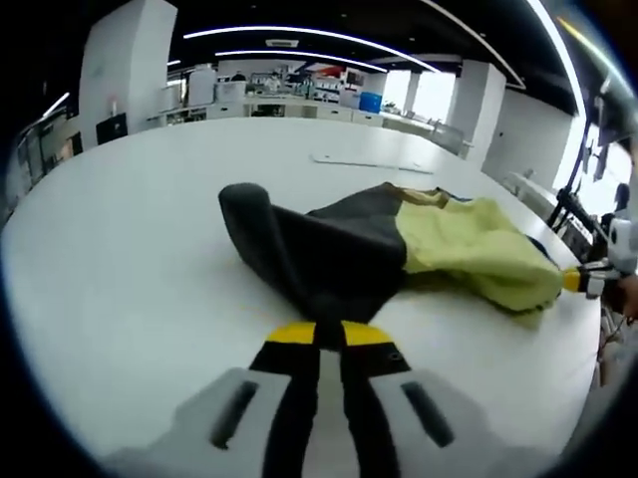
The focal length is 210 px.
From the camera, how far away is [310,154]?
40.5 cm

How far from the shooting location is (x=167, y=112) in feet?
4.96

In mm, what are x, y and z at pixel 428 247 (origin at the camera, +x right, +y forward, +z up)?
(99, 190, -13)

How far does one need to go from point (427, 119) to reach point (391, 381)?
18.578 feet

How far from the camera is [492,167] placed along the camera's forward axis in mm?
3403

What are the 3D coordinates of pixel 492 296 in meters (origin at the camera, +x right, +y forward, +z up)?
(0.165, 0.154, -0.061)

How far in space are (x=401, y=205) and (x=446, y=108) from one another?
5.17 meters

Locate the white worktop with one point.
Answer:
[140, 259]

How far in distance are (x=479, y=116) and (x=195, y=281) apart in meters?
4.46

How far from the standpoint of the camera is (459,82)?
2.90 meters

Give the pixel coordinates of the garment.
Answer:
(399, 249)

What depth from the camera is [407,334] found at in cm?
13.2

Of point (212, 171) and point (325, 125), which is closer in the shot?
point (212, 171)

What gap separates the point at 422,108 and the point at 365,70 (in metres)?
2.23

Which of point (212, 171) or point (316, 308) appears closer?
point (316, 308)

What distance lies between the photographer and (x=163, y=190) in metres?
0.24

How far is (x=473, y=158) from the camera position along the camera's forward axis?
3.22 meters

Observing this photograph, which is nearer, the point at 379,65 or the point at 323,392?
the point at 323,392

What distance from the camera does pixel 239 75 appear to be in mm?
4072
